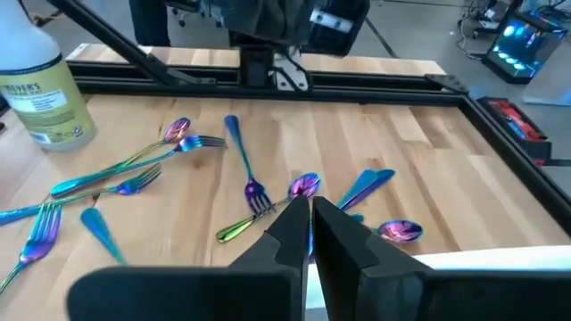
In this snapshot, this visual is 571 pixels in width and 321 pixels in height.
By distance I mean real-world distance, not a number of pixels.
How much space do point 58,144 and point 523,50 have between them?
141.76 inches

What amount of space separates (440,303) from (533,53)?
3566 mm

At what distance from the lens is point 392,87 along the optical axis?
0.537 meters

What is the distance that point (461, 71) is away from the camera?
9.289 feet

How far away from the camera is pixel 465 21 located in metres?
3.691

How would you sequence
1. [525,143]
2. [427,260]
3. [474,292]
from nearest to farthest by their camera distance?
[474,292] → [427,260] → [525,143]

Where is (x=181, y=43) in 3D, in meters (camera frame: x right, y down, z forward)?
(-0.947, -1.080, 2.694)

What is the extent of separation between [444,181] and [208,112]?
0.350 m

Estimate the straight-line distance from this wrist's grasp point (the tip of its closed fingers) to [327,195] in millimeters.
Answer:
245

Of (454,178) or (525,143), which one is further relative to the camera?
(525,143)

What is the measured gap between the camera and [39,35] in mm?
300

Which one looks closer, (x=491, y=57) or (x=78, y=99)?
(x=78, y=99)

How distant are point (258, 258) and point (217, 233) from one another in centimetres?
25.4

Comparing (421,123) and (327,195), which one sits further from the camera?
(421,123)

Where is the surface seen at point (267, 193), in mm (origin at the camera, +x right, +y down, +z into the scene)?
(-19, 41, 344)

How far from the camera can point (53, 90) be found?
320 mm

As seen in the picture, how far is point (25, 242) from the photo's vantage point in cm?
27.6

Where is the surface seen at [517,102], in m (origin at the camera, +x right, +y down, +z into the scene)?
(2.031, -0.496, 2.495)

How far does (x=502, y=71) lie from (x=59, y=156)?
360.5 cm

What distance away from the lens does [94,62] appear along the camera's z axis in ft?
1.618

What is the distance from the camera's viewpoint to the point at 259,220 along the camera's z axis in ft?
1.039

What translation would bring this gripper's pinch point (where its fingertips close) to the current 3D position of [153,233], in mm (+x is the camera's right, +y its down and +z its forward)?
(-143, 57, 187)

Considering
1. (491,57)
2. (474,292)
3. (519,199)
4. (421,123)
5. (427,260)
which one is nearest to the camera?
(474,292)

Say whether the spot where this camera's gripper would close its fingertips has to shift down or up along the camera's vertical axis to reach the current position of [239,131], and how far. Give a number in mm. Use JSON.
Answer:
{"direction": "up", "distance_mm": 59}

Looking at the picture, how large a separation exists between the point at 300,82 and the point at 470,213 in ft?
1.010

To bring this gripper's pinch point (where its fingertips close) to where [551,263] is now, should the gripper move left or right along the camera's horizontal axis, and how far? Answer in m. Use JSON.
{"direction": "right", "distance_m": 0.236}

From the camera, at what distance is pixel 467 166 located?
0.408 meters
